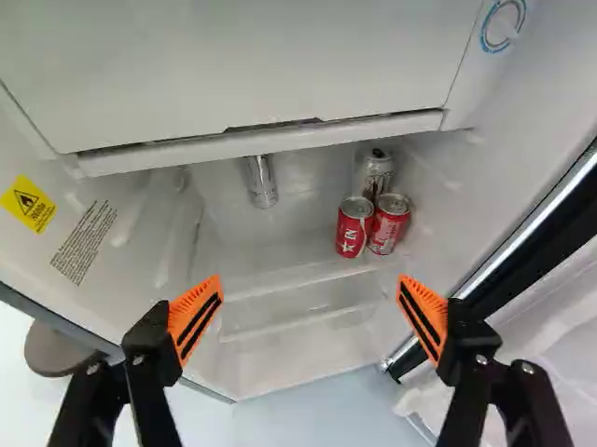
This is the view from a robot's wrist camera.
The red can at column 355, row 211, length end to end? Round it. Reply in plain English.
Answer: The actual length of the red can at column 355, row 211 is close to 11 centimetres.
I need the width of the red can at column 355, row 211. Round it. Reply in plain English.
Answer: Measured across, the red can at column 355, row 211 comes to 5 centimetres.
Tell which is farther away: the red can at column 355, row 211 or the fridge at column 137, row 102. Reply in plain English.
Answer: Of the red can at column 355, row 211 and the fridge at column 137, row 102, the camera is farther from the red can.
